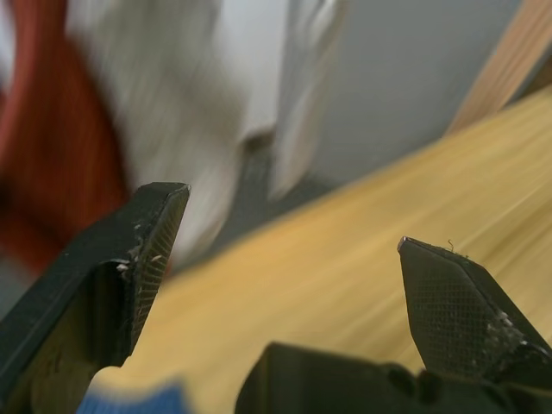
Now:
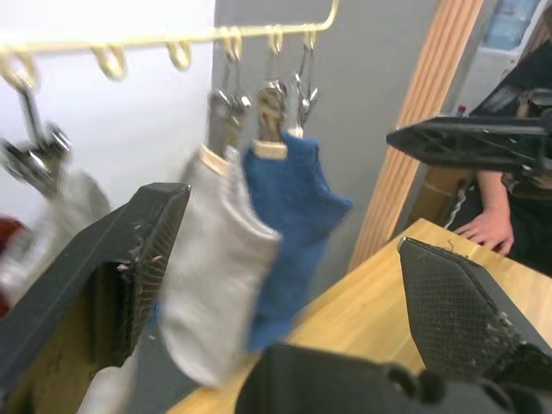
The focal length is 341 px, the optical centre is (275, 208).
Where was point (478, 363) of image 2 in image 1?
on the gripper
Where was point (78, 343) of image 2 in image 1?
on the gripper
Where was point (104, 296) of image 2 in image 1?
on the gripper
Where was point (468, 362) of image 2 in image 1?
on the gripper
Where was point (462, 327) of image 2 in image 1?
on the gripper
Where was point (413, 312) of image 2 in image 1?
on the gripper
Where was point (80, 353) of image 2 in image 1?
on the gripper
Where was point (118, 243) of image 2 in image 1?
on the gripper
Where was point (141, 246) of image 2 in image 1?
on the gripper
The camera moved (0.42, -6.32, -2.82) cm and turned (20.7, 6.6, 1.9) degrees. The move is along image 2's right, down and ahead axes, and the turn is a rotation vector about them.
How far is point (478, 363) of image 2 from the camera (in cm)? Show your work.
In image 1: it moves with the camera, so can't triangulate
Depth by eye: about 7.0 cm
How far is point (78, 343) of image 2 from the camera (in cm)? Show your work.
In image 1: it moves with the camera, so can't triangulate
Depth by eye: about 6.1 cm
